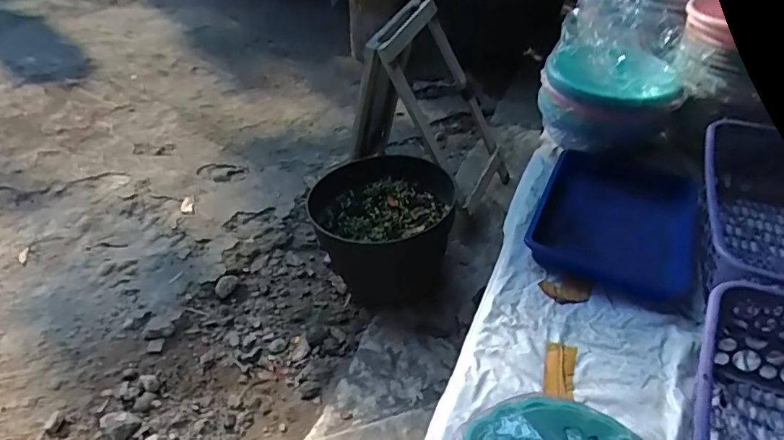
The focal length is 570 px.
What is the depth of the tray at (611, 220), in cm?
104.2
